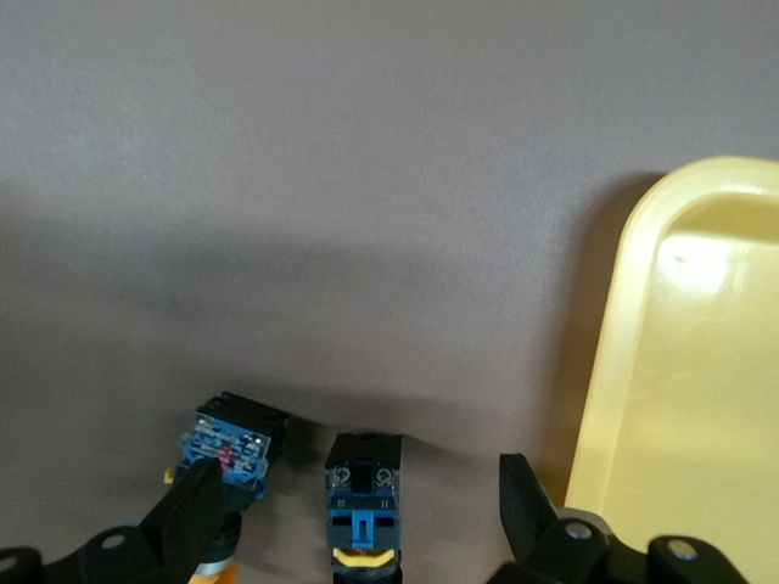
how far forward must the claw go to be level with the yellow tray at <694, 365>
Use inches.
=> 1.5 inches
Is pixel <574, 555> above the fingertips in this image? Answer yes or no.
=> no
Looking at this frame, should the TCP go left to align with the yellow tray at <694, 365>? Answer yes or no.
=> no
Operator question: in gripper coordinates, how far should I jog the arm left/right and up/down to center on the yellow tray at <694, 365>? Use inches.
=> 5.5 inches to the right; 1.0 inches up
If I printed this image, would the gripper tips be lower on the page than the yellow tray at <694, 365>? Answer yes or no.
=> yes
